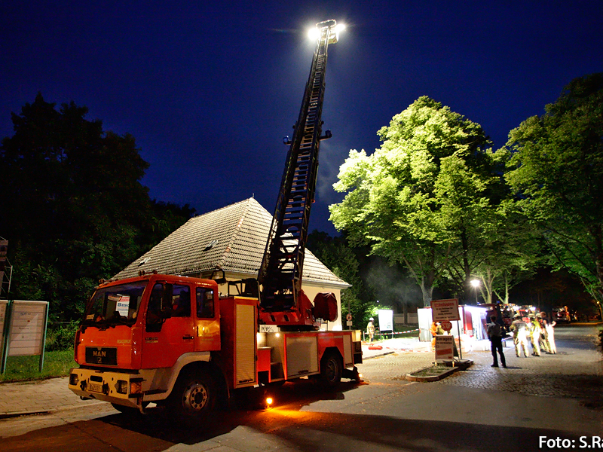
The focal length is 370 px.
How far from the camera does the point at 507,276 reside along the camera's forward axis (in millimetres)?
35582

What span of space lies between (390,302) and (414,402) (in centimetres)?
4130

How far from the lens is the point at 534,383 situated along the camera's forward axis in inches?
383

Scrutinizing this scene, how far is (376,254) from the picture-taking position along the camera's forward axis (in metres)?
25.4

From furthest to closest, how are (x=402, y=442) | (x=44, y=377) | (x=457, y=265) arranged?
(x=457, y=265) > (x=44, y=377) > (x=402, y=442)

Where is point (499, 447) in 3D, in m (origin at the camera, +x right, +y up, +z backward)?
(2.67, -3.00, -5.06)

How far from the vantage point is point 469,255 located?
26.5m

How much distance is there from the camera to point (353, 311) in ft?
99.9

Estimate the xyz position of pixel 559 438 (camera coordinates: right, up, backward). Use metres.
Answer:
(3.73, -3.07, -5.42)

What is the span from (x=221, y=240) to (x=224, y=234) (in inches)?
22.0

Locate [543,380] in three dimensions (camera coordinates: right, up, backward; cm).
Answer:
(647, -415, -1004)

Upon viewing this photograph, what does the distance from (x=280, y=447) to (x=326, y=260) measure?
2653 cm

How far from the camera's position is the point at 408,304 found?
58.8 m

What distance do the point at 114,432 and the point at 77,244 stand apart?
18.1 meters

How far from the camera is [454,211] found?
1908 cm

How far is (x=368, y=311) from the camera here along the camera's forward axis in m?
31.3

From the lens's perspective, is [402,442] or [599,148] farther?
[599,148]

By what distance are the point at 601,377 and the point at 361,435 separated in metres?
8.45

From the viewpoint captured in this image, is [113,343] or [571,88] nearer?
[113,343]

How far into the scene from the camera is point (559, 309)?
1912 inches

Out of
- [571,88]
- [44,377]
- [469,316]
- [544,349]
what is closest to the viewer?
[44,377]

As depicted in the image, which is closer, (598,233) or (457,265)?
(598,233)

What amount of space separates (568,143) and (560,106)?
2.85 meters
